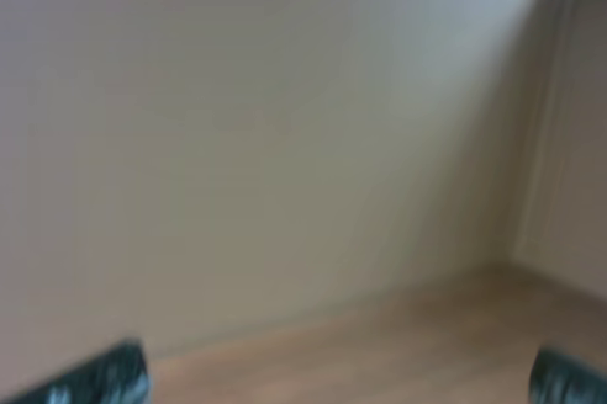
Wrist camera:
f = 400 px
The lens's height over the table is 45.0 cm.
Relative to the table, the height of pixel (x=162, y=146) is 36.6 cm.
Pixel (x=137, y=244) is 22.1 cm above the table.
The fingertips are 38.9 cm off the table.
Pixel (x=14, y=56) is 47.7 cm above the table.
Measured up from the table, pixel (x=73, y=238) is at 24.4 cm.
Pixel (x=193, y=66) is 47.9 cm above the table.
